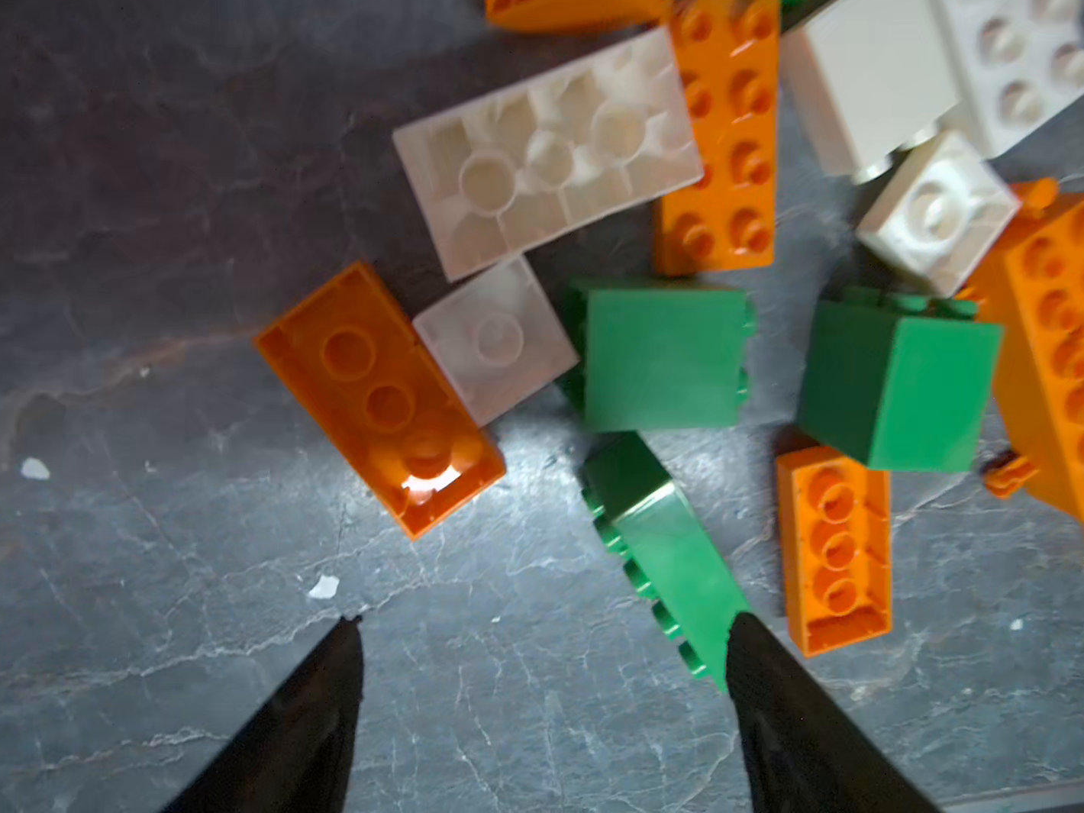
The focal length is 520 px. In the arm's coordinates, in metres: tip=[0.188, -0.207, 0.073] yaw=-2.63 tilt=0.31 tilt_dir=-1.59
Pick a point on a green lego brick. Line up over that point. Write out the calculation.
Green lego brick: at (899, 362)
Going straight down, the gripper lands at: (512, 487)
Gap right in the picture ≈ 0.095 m
Gap up in the picture ≈ 0.040 m
Picture right, in the arm's axes = (cos(yaw), sin(yaw)) = (cos(-2.63), sin(-2.63)) = (-0.872, -0.490)
Picture up, in the arm's axes = (-sin(yaw), cos(yaw)) = (0.490, -0.872)
Move = gap right × picture right + gap up × picture up = 0.095 × (-0.872, -0.490) + 0.040 × (0.490, -0.872) = (-0.063, -0.081) m
Goal = tip + move = (0.188, -0.207) + (-0.063, -0.081) = (0.125, -0.288) m
Distance to move = √((-0.063)² + (-0.081)²) = 0.103 m
Lined up before moving (within 0.02 m)? 0.103 ≥ 0.02, so no
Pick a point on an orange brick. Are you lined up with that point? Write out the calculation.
Orange brick: at (345, 353)
Going straight down, the gripper lands at: (512, 487)
Gap right in the picture ≈ -0.042 m
Gap up in the picture ≈ 0.043 m
Picture right, in the arm's axes = (cos(yaw), sin(yaw)) = (cos(-2.63), sin(-2.63)) = (-0.872, -0.490)
Picture up, in the arm's axes = (-sin(yaw), cos(yaw)) = (0.490, -0.872)
Move = gap right × picture right + gap up × picture up = -0.042 × (-0.872, -0.490) + 0.043 × (0.490, -0.872) = (0.058, -0.017) m
Goal = tip + move = (0.188, -0.207) + (0.058, -0.017) = (0.246, -0.224) m
Distance to move = √(0.058² + (-0.017)²) = 0.060 m
Lined up (within 0.02 m)? 0.060 ≥ 0.02, so no
